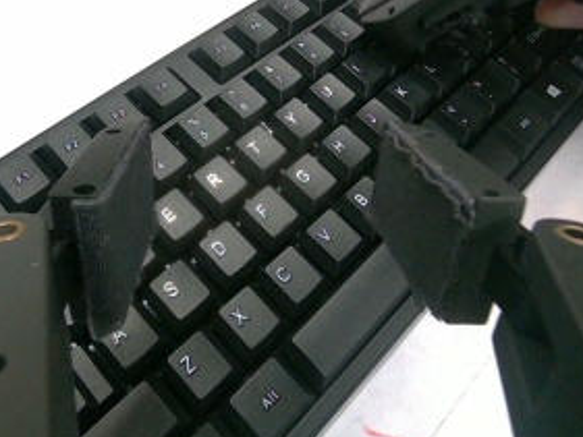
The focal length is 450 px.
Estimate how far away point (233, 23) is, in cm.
18.3
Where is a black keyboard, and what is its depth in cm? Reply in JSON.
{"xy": [274, 305], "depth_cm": 13.5}
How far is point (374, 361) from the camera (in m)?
0.133
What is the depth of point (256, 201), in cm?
14.4
